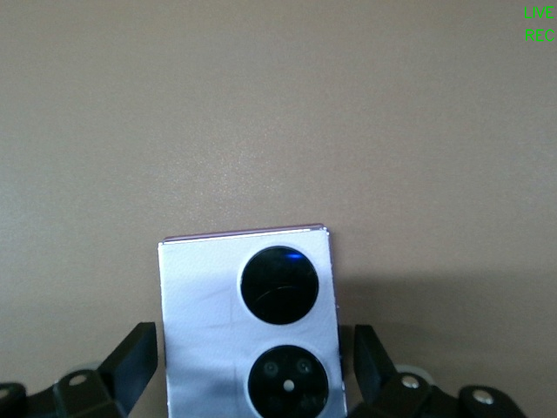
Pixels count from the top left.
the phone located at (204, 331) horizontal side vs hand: left
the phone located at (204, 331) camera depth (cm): 13.7
